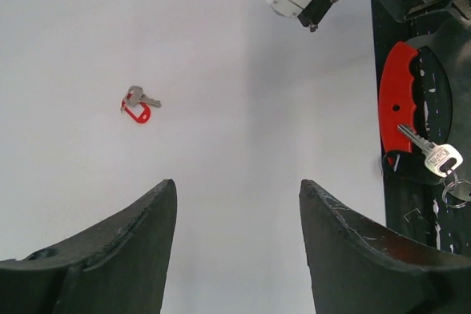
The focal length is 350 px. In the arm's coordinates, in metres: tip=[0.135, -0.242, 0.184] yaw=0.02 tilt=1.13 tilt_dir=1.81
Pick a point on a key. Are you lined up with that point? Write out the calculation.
Key: at (443, 160)
Where the gripper would land if it went straight down: (323, 200)
Error right in the picture ≈ 0.097 m
Error up in the picture ≈ 0.029 m
Picture right, in the arm's axes = (cos(yaw), sin(yaw)) = (cos(0.02), sin(0.02)) = (1.000, 0.020)
Picture up, in the arm's axes = (-sin(yaw), cos(yaw)) = (-0.020, 1.000)
Move = error right × picture right + error up × picture up = 0.097 × (1.000, 0.020) + 0.029 × (-0.020, 1.000) = (0.096, 0.031) m
Goal = tip + move = (0.135, -0.242) + (0.096, 0.031) = (0.231, -0.211) m
Length of the move = √(0.096² + 0.031²) = 0.101 m
Lined up (within 0.02 m)? 0.101 ≥ 0.02, so no
